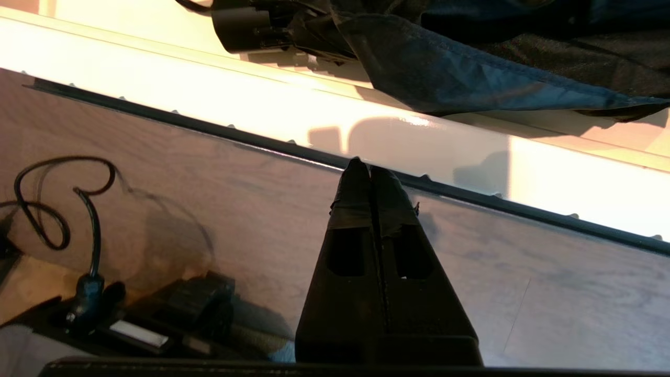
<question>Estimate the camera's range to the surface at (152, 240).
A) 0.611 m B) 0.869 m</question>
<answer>A)</answer>
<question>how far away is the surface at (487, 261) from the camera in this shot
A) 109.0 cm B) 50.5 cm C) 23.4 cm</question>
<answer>B)</answer>
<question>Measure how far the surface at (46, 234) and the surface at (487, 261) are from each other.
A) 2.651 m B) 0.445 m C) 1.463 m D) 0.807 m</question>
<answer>D)</answer>
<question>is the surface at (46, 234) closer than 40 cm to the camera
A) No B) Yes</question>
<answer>A)</answer>
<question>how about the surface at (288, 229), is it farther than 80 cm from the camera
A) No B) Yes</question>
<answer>A)</answer>
